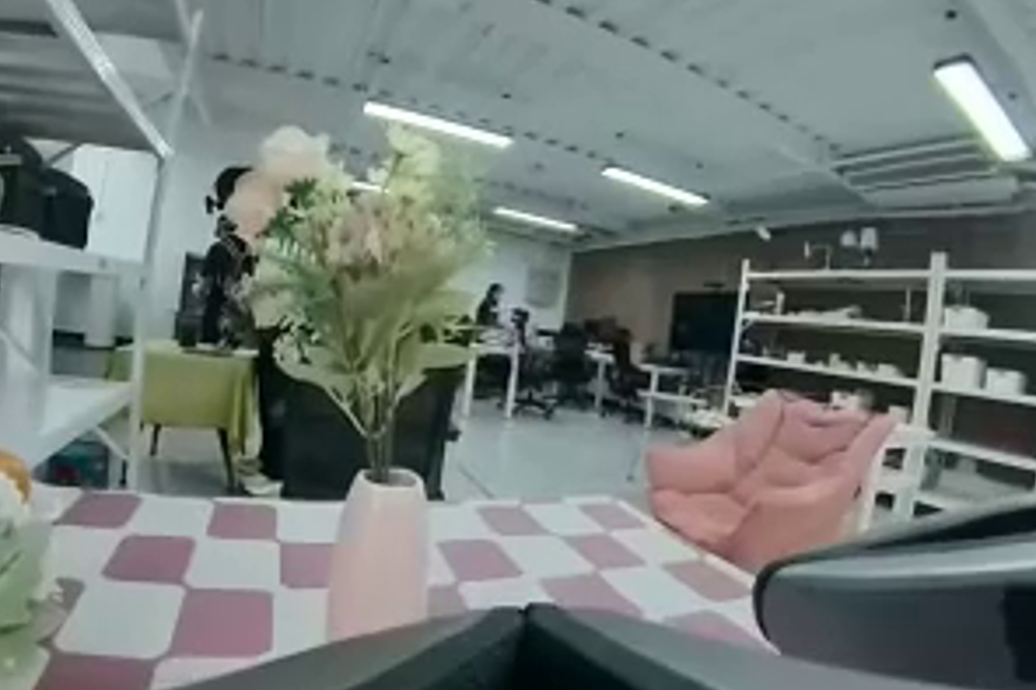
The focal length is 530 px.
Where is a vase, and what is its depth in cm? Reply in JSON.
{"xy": [372, 555], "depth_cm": 27.1}
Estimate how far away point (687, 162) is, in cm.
498.9
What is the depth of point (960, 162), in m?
3.127
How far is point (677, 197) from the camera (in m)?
5.001
